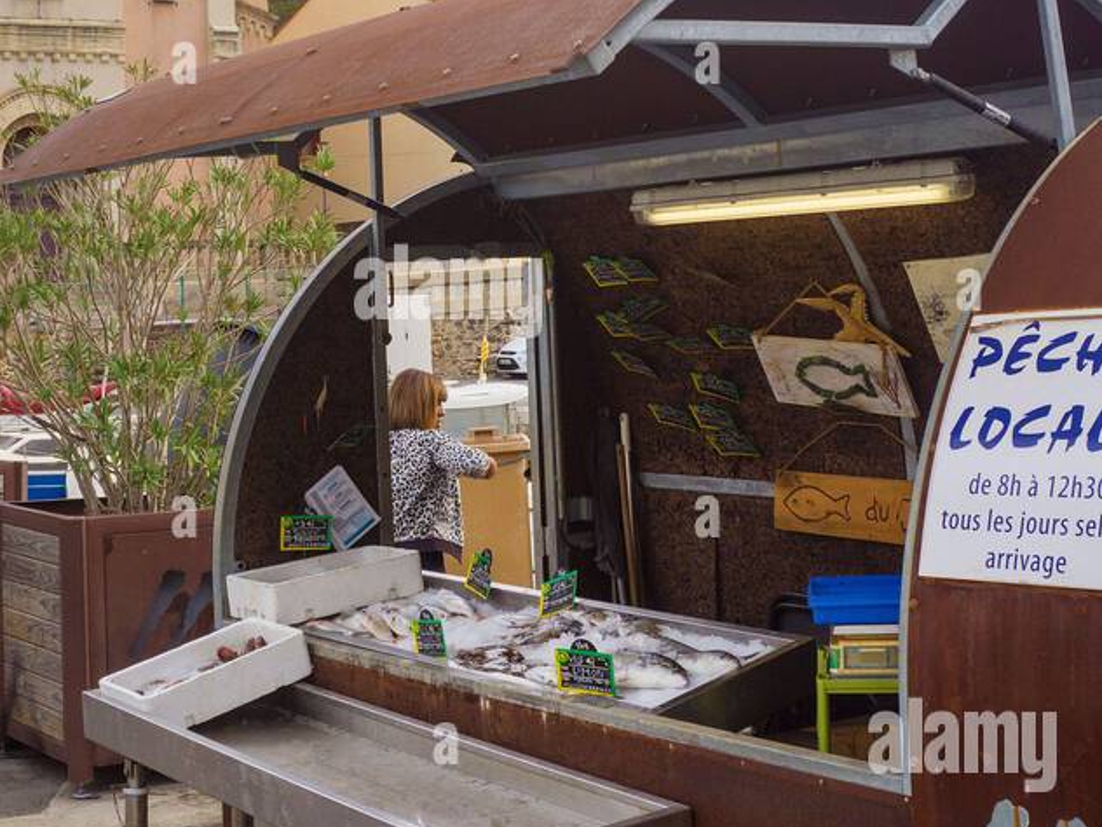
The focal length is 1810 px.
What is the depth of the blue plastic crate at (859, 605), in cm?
511.3
